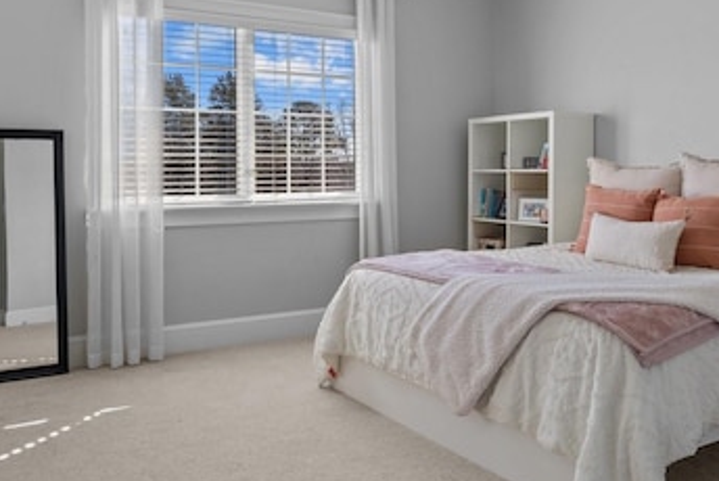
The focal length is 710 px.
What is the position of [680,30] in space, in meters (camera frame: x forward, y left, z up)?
(4.23, -1.84, 1.22)

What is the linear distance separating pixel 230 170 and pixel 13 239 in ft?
4.42

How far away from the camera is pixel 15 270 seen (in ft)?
11.6

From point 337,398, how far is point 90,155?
1.82 m

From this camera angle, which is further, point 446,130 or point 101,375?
point 446,130

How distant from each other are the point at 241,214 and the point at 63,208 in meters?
1.09

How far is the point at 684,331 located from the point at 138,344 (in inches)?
108

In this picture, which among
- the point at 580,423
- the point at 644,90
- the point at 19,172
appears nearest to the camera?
the point at 580,423

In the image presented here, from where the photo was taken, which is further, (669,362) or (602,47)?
(602,47)

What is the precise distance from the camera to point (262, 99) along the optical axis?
4.40 metres

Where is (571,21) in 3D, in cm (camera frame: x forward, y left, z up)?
(483, -141, 148)

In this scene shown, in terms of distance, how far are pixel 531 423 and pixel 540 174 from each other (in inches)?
112

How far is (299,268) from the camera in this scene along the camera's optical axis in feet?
15.1

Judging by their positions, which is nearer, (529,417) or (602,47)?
(529,417)

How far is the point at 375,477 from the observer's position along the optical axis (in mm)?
2558

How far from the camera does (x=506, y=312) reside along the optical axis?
250 centimetres

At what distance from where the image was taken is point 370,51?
4.67 m

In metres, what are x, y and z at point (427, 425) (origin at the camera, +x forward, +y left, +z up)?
(2.90, -0.25, -0.72)

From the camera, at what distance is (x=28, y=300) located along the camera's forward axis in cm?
358

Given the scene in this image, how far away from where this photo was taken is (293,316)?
15.1 ft

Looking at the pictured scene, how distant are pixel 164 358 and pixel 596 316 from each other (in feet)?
8.47

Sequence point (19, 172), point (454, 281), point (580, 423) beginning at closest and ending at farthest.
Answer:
point (580, 423), point (454, 281), point (19, 172)

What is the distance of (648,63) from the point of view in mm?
4413
